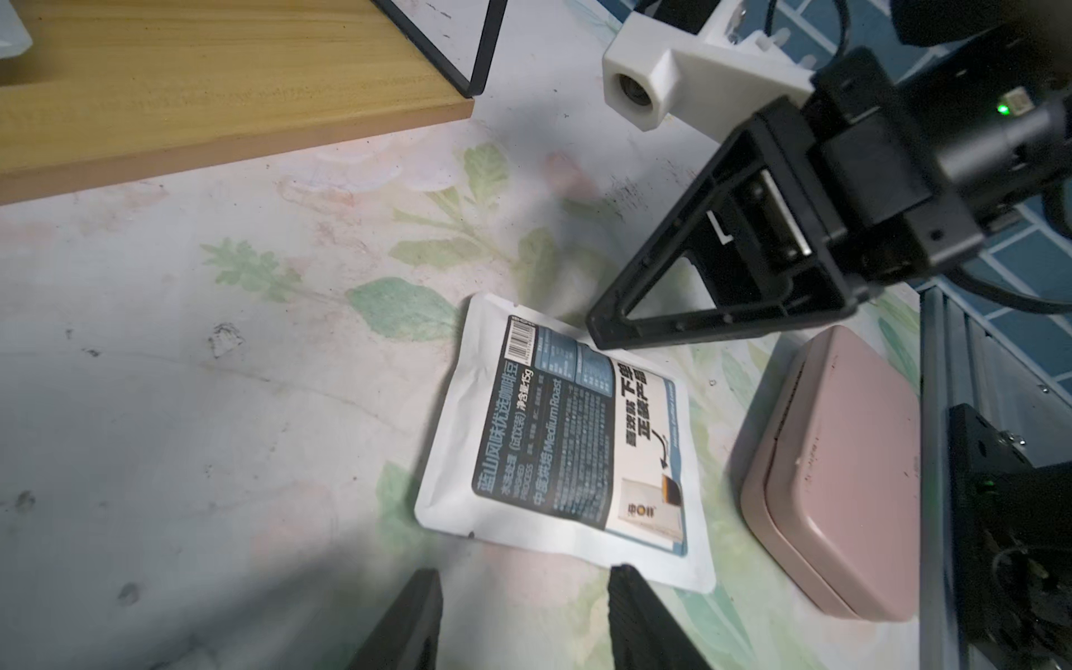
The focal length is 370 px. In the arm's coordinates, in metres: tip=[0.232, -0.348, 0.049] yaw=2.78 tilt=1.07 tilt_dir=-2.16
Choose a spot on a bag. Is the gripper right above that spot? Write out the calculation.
Bag: pixel (563, 466)
Going straight down, the gripper lands at: (482, 580)
Error right in the image ≈ 0.030 m
Error up in the image ≈ 0.037 m
Image right, in the arm's axes = (cos(yaw), sin(yaw)) = (cos(2.78), sin(2.78)) = (-0.935, 0.354)
Image up, in the arm's axes = (-sin(yaw), cos(yaw)) = (-0.354, -0.935)
Move = error right × image right + error up × image up = 0.030 × (-0.935, 0.354) + 0.037 × (-0.354, -0.935) = (-0.041, -0.024) m
New position = tip + move = (0.232, -0.348) + (-0.041, -0.024) = (0.191, -0.372) m
Length of the move = √((-0.041)² + (-0.024)²) = 0.048 m
Lined up (within 0.02 m)? 0.048 ≥ 0.02, so no
